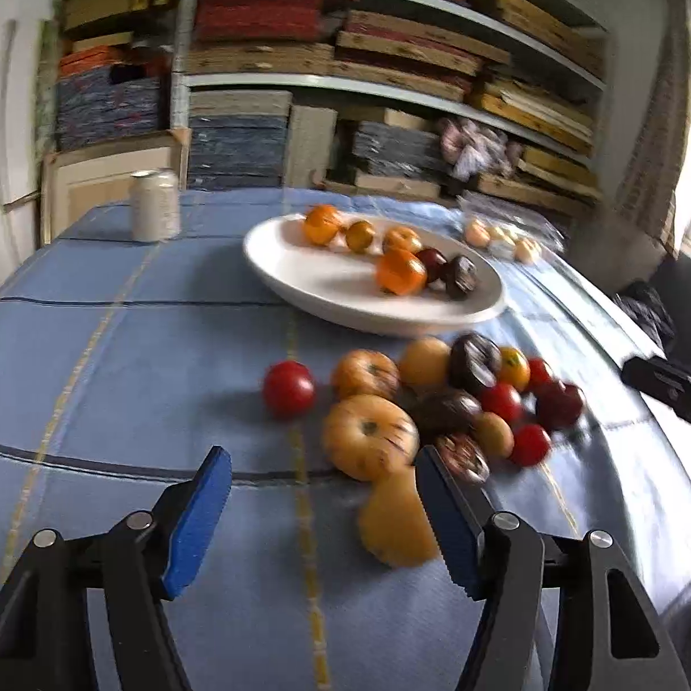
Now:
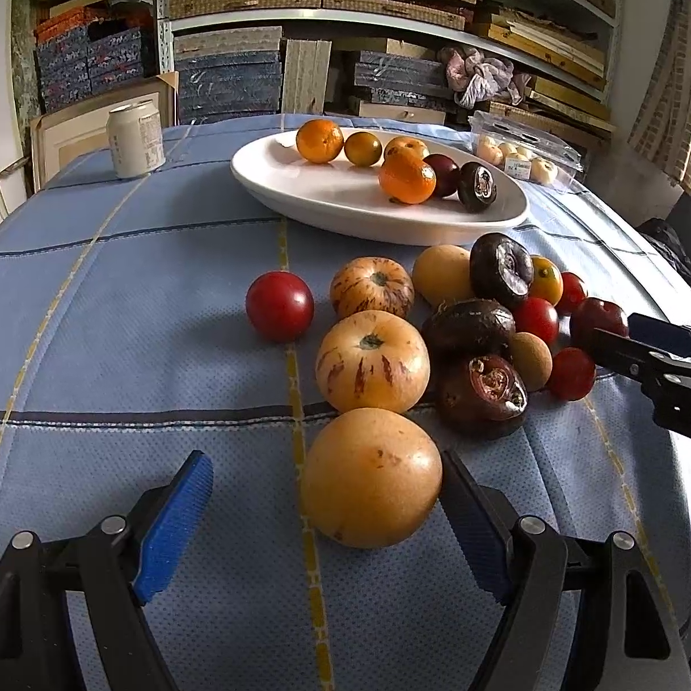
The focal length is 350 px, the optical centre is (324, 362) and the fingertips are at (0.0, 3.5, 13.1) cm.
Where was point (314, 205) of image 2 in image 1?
[317, 299]
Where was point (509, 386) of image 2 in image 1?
[472, 460]
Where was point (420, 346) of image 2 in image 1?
[405, 425]
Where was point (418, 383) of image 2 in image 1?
[401, 456]
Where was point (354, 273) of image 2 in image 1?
[351, 363]
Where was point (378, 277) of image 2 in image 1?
[371, 368]
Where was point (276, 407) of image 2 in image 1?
[286, 472]
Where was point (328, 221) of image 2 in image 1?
[329, 314]
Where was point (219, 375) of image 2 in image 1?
[238, 444]
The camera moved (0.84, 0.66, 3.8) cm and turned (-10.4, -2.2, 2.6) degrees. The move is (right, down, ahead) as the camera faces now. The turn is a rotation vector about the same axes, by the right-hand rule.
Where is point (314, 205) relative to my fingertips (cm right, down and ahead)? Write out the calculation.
In image 1: (317, 299)
Lens distortion: too large to triangulate
Estimated depth ≈ 18.7 cm
Right of the camera ≈ -0.6 cm
Down from the camera ≈ -9.1 cm
Offset = (right, down, depth) - fingertips = (-0.6, -9.1, 18.7) - (0.0, 3.5, 13.1) = (-0.6, -12.6, 5.6) cm
Between the fingers? no
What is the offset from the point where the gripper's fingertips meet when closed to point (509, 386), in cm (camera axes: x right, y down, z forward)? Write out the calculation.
In image 1: (472, 460)
Lens distortion: large, but it mostly cancels out here
Corrected for the turn = (472, 460) rotated by (10.4, 2.2, -2.6) degrees = (486, 388)
Shift in x = 486 - 509 = -23 px
Pixels from centre = 486 - 324 = 162 px
Depth = (focal length × move right - pixels from centre × move ahead) / shift = (350 × 0.84 - 162 × 3.8) / (-23) = (294 - 615.6) / (-23) = -321.6 / (-23) = 14.0 cm
Right of the camera ≈ 8.2 cm
Down from the camera ≈ 1.1 cm
Offset = (right, down, depth) - fingertips = (8.2, 1.1, 14.0) - (0.0, 3.5, 13.1) = (8.2, -2.4, 0.9) cm
Between the fingers? no
